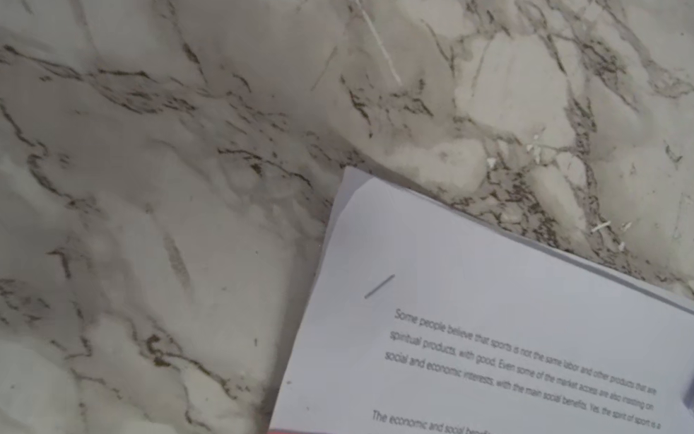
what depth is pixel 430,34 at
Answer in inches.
It's about 6.6 in away.
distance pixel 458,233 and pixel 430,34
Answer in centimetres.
Roughly 6.6 cm in a straight line.
